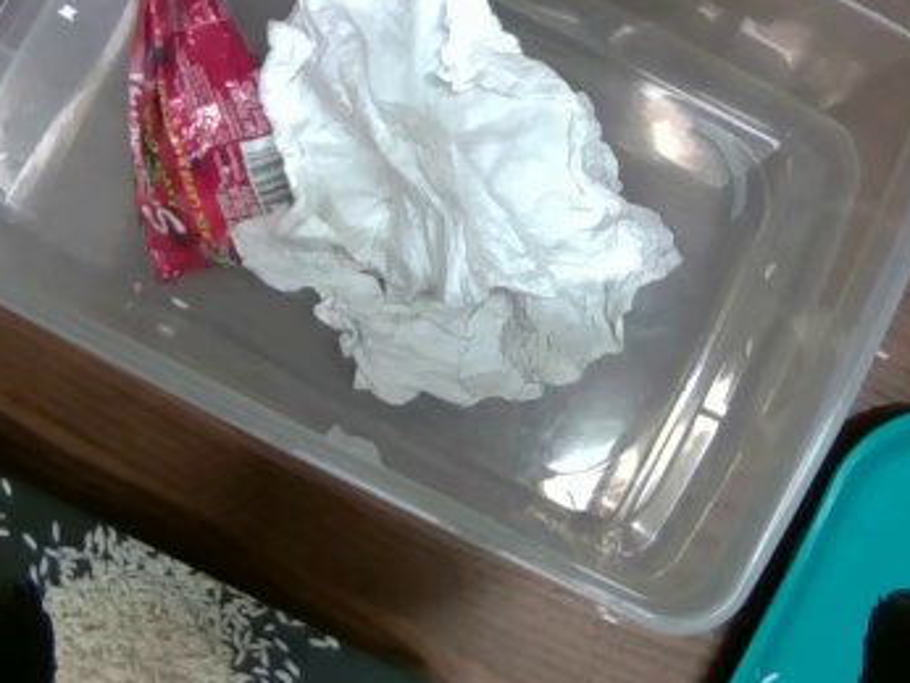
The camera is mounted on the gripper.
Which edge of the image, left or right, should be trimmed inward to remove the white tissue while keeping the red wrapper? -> Right.
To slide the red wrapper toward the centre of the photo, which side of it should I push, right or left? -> Left.
